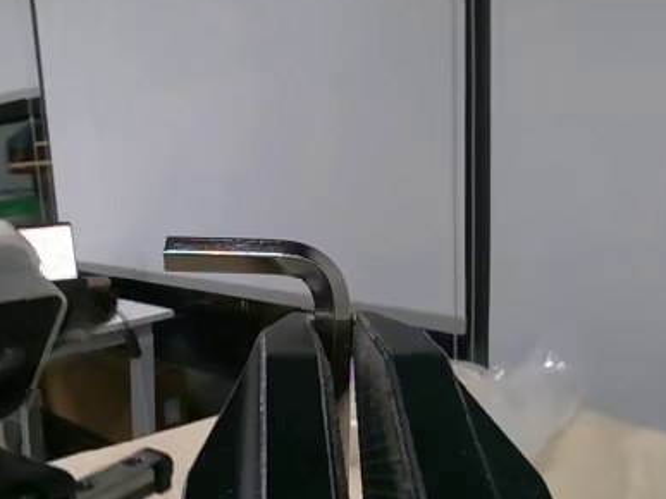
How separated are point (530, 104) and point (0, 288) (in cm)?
87.9

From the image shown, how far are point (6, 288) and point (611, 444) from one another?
62.1 centimetres

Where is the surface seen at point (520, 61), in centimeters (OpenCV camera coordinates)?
(23.5, -23.9, 93.0)

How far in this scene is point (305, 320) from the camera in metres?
0.089

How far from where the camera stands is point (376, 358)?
0.269ft

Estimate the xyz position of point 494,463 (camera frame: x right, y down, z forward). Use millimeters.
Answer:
(16, 21, 68)

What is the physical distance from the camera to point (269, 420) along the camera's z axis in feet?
0.217

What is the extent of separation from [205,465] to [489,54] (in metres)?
0.952

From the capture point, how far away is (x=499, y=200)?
96.2 cm

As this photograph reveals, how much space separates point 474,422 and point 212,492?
28mm

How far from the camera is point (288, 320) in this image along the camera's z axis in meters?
0.088

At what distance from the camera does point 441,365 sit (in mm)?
78

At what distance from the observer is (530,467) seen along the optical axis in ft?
0.226

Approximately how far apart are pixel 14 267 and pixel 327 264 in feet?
0.247

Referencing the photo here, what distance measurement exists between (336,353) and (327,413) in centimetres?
3.1

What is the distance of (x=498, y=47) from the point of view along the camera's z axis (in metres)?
0.944

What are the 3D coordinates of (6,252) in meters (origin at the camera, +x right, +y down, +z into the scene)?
(-0.070, 0.000, 0.138)

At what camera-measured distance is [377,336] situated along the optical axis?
85 mm
